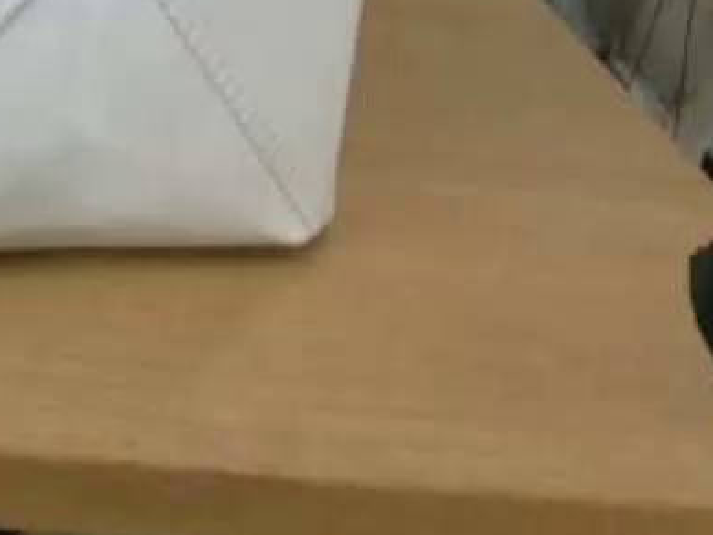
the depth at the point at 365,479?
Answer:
0.257 meters
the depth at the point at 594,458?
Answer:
0.286 meters
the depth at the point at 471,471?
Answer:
0.269 meters
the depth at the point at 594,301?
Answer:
0.364 meters
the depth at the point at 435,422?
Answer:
0.285 meters
